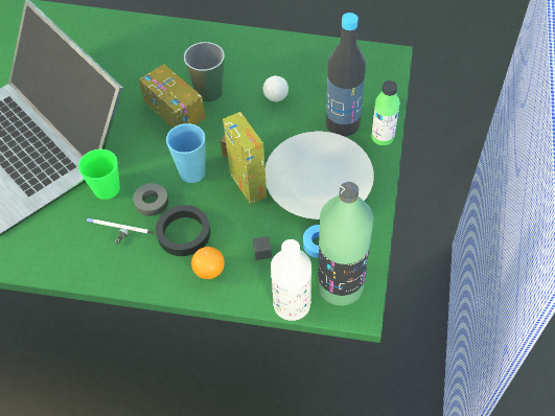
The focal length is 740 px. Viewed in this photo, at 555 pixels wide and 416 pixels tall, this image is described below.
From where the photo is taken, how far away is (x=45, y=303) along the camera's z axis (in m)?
2.375

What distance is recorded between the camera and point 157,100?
1.599 m

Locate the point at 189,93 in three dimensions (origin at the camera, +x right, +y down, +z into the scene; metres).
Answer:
(-0.185, -0.242, 1.583)

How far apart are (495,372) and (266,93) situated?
0.760m

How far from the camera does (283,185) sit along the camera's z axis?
1.523 metres

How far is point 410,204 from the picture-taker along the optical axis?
8.339 feet

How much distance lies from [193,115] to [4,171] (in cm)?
39.7

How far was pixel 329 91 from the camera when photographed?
1.512m

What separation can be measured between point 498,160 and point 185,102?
74.7 centimetres

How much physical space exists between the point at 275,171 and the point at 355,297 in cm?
32.8

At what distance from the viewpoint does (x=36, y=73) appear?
5.294 ft

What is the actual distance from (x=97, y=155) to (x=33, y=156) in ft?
0.543

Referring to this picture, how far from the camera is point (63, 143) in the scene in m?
1.594

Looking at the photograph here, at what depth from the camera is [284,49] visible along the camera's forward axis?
5.752ft

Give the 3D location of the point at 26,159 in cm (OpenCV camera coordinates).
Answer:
(-51.4, -10.0, 157.1)

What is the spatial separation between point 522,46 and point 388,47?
0.314 m

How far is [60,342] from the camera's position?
2.300 m

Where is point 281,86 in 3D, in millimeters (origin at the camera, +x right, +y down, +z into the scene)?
(9, -266, 1620)
